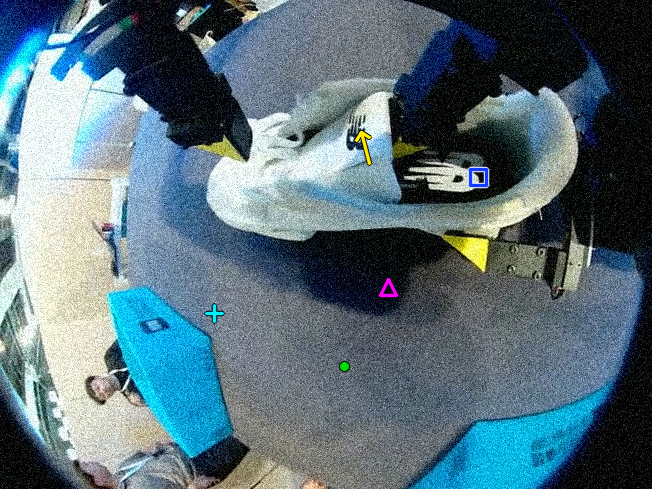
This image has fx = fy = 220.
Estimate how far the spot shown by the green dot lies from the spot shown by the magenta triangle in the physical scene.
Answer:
9.9 centimetres
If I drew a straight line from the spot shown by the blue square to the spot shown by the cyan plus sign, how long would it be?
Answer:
36.0 centimetres
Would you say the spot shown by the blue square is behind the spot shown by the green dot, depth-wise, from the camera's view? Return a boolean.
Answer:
false
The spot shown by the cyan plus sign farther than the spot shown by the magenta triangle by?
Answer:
12.7 centimetres
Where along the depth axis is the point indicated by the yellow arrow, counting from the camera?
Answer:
8.5 centimetres
